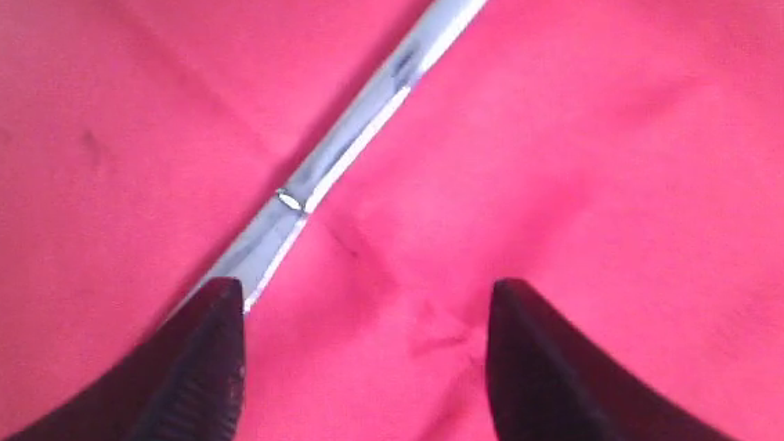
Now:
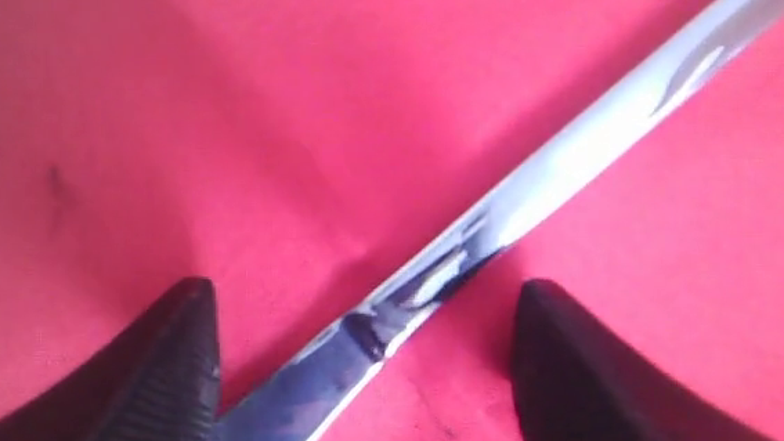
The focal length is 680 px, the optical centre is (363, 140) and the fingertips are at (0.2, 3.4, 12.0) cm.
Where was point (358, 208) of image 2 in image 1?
[278, 123]
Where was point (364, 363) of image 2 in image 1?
[296, 219]
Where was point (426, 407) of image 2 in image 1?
[337, 240]
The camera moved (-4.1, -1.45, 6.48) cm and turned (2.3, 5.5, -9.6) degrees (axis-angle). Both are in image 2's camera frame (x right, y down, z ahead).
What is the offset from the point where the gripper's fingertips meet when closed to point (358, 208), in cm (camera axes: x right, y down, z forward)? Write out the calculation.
Same point in image 1: (278, 123)
Lens distortion: small
Without the rotation = (278, 123) rotated by (-2.3, -5.5, 9.6) degrees = (213, 130)
Disparity in x = 213 - 358 = -145 px
Pixels from centre = 213 - 363 = -150 px
Depth = (focal length · move right - pixels from centre · move ahead) / disparity = (680 · (-4.1) - (-150) · 6.48) / (-145) = (-2788 - (-972)) / (-145) = -1816 / (-145) = 12.5 cm
Right of the camera = (x - centre x) · depth / focal length = (358 - 363) · 12.5 / 680 = -0.1 cm
Down from the camera = (y - centre y) · depth / focal length = (208 - 140) · 12.5 / 680 = 1.2 cm
From the fingertips = (right, down, depth) - fingertips = (-0.1, 1.2, 12.5) - (0.2, 3.4, 12.0) = (-0.3, -2.2, 0.5) cm
If I closed now, would that point be between the fingertips? maybe
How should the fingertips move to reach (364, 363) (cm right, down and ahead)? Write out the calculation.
Same point in image 1: (296, 219)
Lens distortion: small
Without the rotation = (296, 219) rotated by (-2.3, -5.5, 9.6) degrees = (214, 230)
Disparity in x = 214 - 364 = -150 px
Pixels from centre = 214 - 363 = -149 px
Depth = (focal length · move right - pixels from centre · move ahead) / disparity = (680 · (-4.1) - (-149) · 6.48) / (-150) = (-2788 - (-965.52)) / (-150) = -1822.48 / (-150) = 12.1 cm
Right of the camera = (x - centre x) · depth / focal length = (364 - 363) · 12.1 / 680 = 0.0 cm
Down from the camera = (y - centre y) · depth / focal length = (363 - 140) · 12.1 / 680 = 4.0 cm
From the fingertips = (right, down, depth) - fingertips = (0.0, 4.0, 12.1) - (0.2, 3.4, 12.0) = (-0.2, 0.6, 0.1) cm
If I closed now, would that point be between the fingertips? yes
